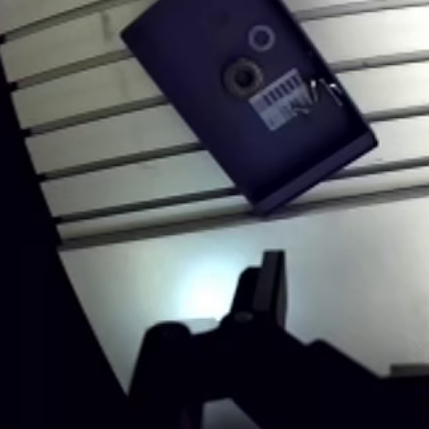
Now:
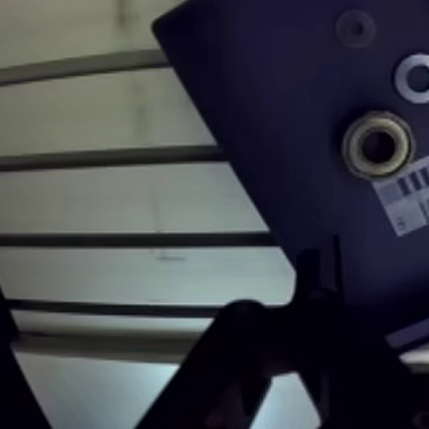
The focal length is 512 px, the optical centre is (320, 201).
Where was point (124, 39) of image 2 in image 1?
[109, 45]
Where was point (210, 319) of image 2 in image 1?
[180, 204]
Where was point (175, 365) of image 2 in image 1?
[158, 239]
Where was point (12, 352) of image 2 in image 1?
[58, 253]
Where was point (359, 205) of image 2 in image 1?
[244, 115]
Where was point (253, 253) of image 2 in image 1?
[194, 155]
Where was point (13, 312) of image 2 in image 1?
[58, 226]
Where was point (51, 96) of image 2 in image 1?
[73, 82]
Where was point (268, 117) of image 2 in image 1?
[187, 73]
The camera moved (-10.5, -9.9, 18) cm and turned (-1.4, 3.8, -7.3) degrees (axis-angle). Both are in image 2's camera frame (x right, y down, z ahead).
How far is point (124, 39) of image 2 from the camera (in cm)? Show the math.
Same point in image 1: (109, 45)
Lens distortion: too large to triangulate
Depth: about 22.3 cm
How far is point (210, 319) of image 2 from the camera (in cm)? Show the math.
Same point in image 1: (180, 204)
Lens distortion: too large to triangulate
Depth: about 29.9 cm
